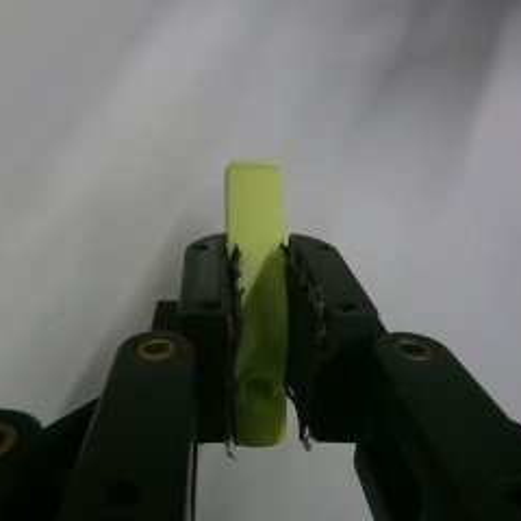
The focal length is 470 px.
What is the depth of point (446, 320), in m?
0.154
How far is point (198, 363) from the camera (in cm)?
7.6
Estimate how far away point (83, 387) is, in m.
0.139
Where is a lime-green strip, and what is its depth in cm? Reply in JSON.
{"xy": [252, 176], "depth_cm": 9.8}
